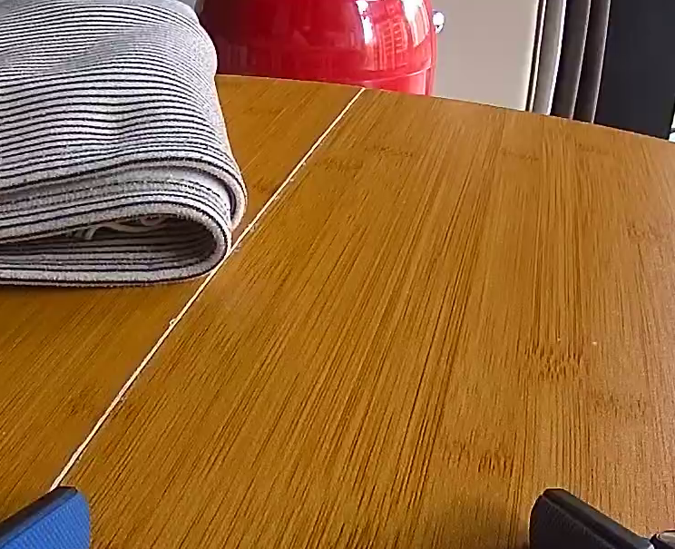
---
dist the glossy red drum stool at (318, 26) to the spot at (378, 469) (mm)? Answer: about 509 mm
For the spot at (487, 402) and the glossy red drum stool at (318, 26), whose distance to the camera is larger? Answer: the glossy red drum stool at (318, 26)
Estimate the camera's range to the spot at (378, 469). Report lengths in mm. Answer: about 165 mm
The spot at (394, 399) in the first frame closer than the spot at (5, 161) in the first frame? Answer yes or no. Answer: yes
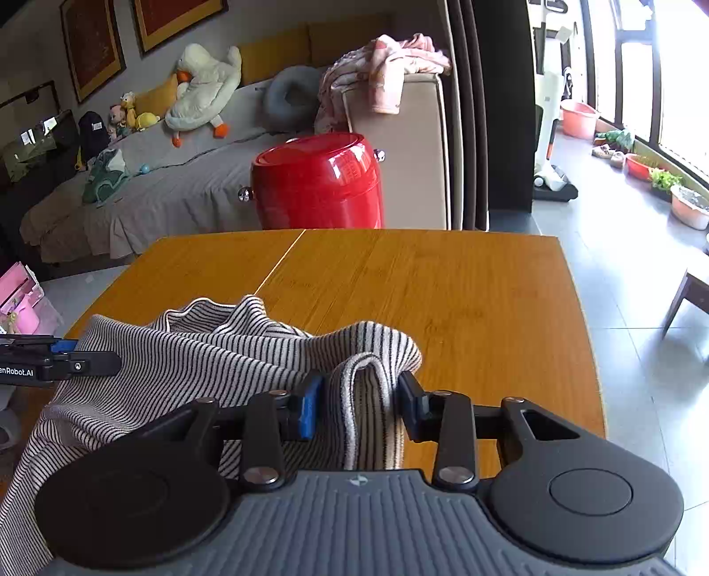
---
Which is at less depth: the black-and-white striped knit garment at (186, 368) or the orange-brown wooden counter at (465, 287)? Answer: the black-and-white striped knit garment
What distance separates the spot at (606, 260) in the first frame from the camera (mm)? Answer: about 252 mm
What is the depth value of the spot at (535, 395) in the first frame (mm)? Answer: about 189 mm
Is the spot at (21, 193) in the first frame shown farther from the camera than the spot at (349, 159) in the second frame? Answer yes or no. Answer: no
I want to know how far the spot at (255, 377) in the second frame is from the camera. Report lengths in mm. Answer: about 156 mm
